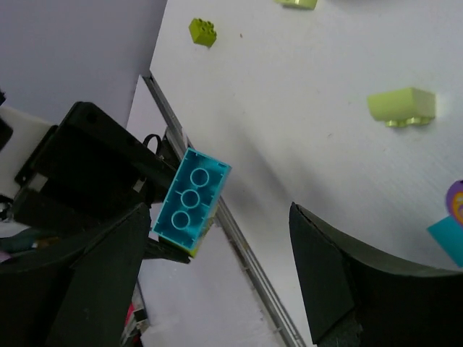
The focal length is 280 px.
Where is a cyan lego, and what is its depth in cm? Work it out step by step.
Pixel: (192, 201)
Opposite edges: (173, 244), (211, 157)
Span in pixels = sqrt((211 - 173)^2 + (244 - 157)^2) = 95 px
Real span ≈ 6.4 cm
Distance from the camera = focal length * real span / span in pixels = 280 * 6.4 / 95 = 18.9 cm
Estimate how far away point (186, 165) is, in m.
0.20
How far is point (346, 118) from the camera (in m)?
0.28
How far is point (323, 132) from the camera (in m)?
0.30
